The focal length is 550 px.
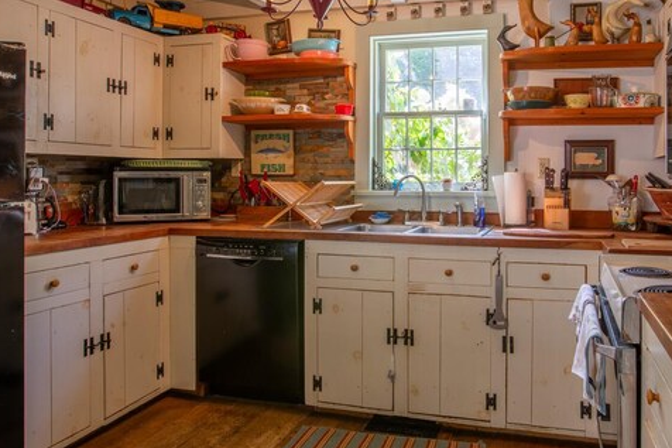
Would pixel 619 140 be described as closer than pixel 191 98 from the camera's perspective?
Yes

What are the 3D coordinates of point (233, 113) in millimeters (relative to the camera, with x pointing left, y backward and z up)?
(658, -3583, 715)

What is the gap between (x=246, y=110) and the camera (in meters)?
3.48

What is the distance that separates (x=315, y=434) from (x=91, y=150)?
1947 millimetres

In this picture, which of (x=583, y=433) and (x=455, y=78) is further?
(x=455, y=78)

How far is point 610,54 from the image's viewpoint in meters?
2.84

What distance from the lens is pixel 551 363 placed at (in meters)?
2.52

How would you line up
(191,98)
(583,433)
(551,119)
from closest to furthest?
(583,433), (551,119), (191,98)

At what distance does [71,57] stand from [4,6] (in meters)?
0.41

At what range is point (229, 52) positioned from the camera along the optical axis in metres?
3.53

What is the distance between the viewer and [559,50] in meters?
2.83

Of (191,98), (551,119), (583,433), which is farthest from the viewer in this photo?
(191,98)

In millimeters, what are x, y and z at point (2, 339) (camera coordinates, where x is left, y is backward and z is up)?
(1165, -2008, -404)

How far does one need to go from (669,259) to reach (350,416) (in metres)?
1.72

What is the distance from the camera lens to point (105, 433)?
278 centimetres

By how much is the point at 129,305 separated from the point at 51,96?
1136mm

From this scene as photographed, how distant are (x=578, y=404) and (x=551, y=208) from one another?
41.2 inches

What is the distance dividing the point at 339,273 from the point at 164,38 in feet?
6.37

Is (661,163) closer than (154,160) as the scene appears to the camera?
Yes

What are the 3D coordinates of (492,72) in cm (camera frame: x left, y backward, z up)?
(-93, -321, 90)

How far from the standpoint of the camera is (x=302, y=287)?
2912 mm

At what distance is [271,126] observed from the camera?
3667 millimetres

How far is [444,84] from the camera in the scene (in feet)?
11.2
